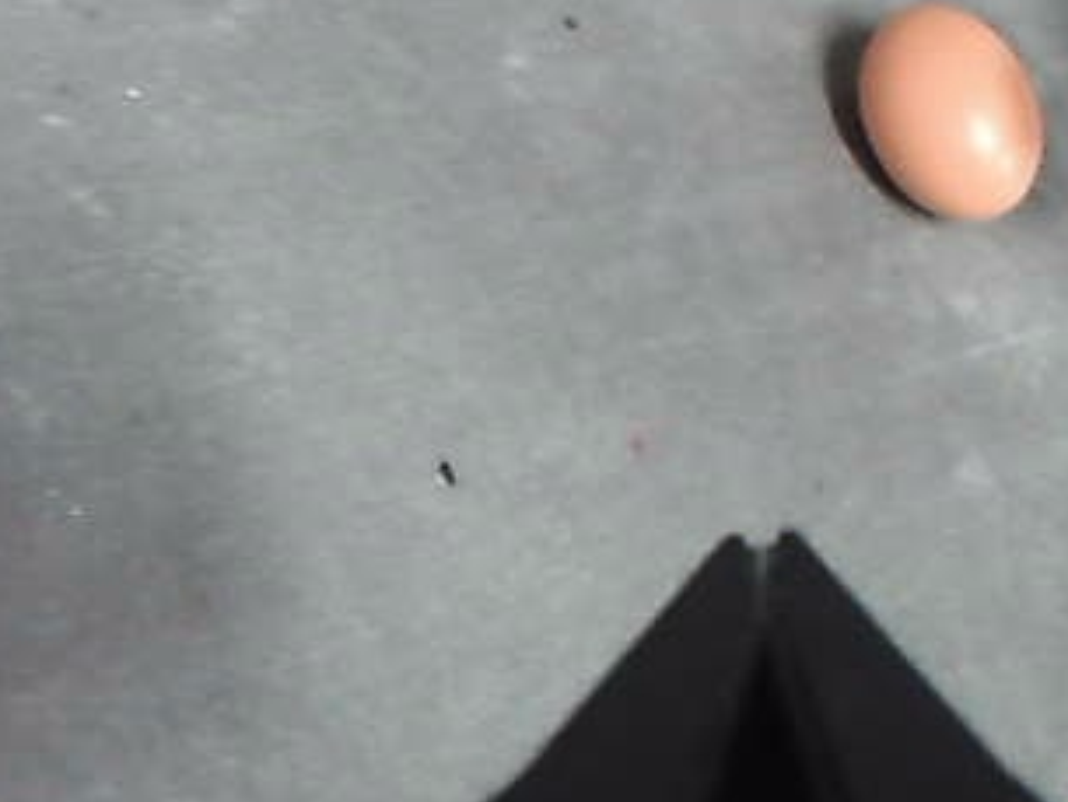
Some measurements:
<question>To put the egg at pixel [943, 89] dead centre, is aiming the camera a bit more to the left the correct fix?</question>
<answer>No</answer>
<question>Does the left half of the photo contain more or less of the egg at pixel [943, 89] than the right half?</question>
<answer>Less</answer>
